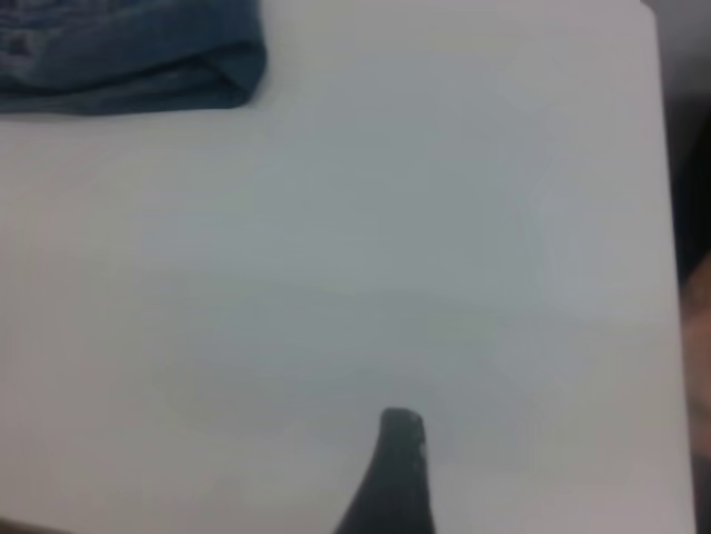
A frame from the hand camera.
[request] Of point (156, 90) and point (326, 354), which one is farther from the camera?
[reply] point (156, 90)
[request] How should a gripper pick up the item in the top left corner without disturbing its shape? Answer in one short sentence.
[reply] Grip all its layers together gently and lift slowly so that it doesn't come unfolded.
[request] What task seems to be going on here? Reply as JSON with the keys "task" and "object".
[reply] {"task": "folding or moving a piece of clothing", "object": "blue fabric item"}
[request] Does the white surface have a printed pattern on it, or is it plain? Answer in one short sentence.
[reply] The white surface is plain, with only soft shading across it.
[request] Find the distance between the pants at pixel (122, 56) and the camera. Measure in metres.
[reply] around 0.540 m
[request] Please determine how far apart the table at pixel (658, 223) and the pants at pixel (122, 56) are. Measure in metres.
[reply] around 0.438 m
